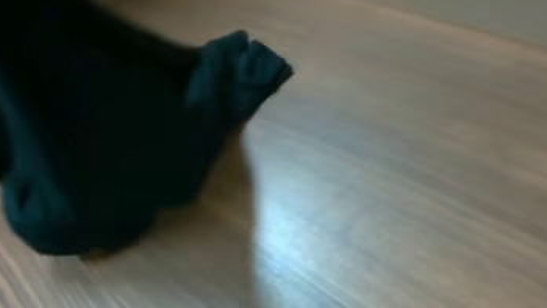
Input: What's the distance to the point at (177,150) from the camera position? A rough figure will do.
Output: 59 centimeters
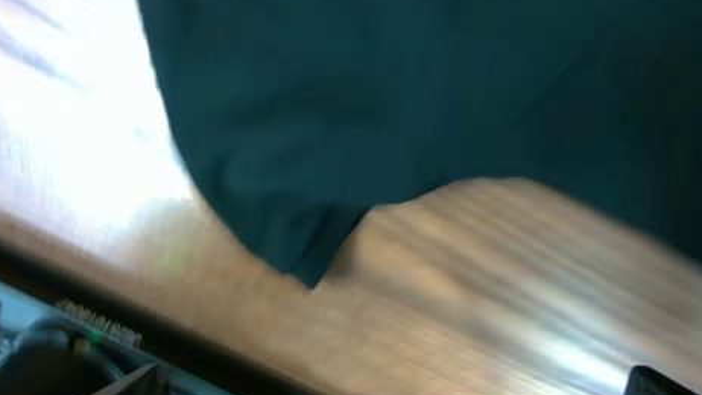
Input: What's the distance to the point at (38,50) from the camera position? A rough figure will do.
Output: 23 centimeters
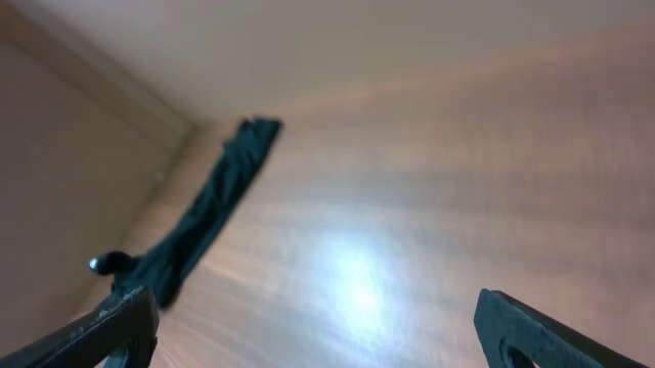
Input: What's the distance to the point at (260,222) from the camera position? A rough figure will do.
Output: 55 centimeters
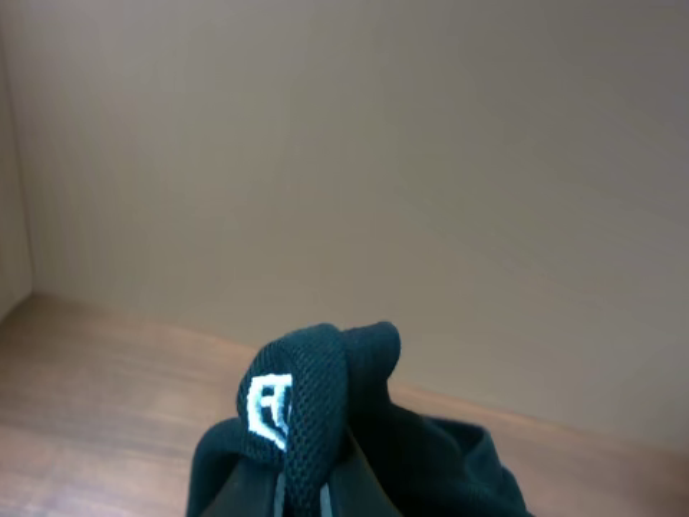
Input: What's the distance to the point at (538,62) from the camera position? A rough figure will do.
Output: 56 centimeters
